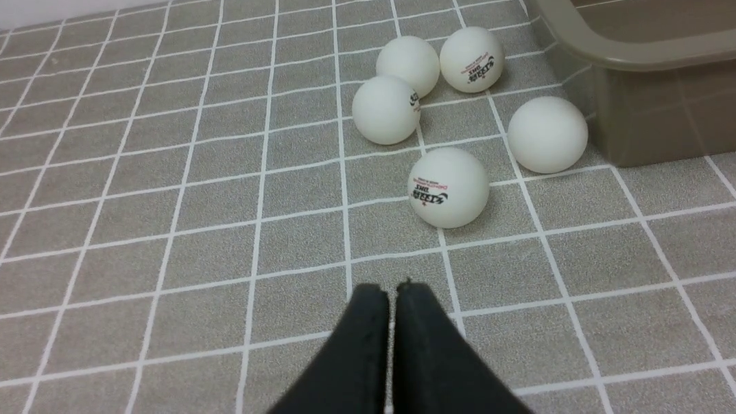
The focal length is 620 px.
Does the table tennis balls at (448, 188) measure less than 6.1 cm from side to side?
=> yes
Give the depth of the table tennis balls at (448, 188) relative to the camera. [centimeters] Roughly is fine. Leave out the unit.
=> 30
